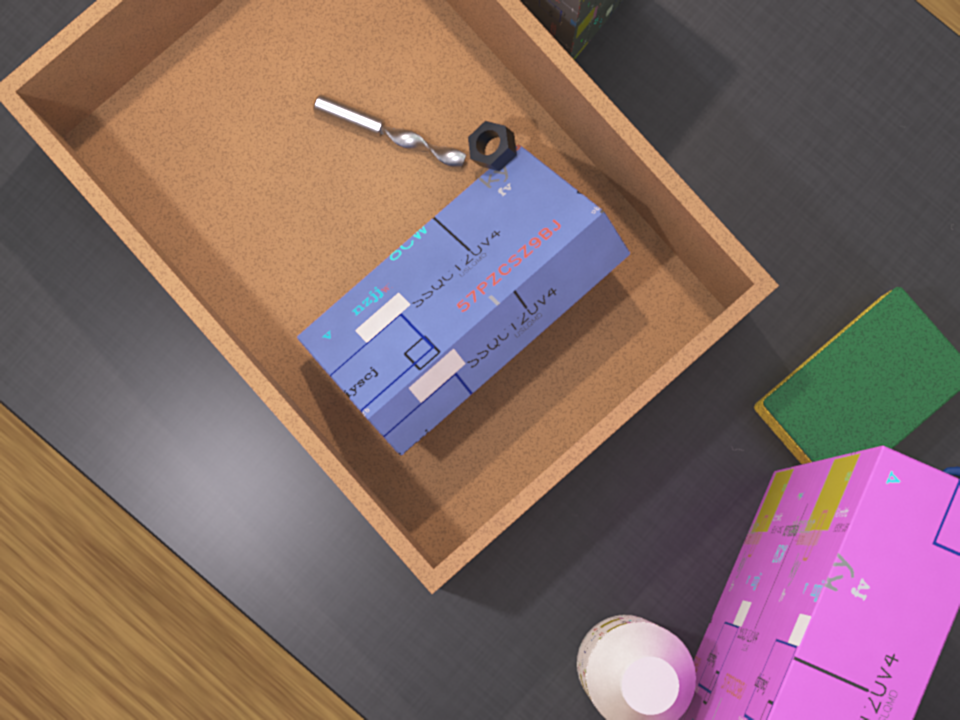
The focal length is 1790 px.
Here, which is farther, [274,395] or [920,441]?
[920,441]

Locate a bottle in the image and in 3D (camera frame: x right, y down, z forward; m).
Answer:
(636, 670), at (0.082, 0.163, 0.943)

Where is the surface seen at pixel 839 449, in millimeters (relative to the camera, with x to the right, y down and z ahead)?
(216, 54, 1080)

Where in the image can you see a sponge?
(865, 384)

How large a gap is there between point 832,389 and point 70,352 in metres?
0.473

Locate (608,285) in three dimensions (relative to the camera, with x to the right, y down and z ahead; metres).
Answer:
(0.081, -0.047, 1.128)

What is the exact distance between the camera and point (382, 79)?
114.1cm

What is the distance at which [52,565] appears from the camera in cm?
193.1

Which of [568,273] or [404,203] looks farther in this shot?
[404,203]

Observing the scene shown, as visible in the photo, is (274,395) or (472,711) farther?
(472,711)

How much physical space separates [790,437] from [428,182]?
0.907 feet

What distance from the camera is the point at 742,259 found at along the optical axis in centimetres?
101.1

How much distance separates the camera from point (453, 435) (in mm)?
1118

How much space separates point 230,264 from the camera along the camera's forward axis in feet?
3.705

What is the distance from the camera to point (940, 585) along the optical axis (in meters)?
0.808

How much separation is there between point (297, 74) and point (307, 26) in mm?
32

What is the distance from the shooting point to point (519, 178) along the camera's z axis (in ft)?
3.567

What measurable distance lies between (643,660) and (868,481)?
18.9 cm

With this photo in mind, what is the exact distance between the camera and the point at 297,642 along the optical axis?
1109 millimetres
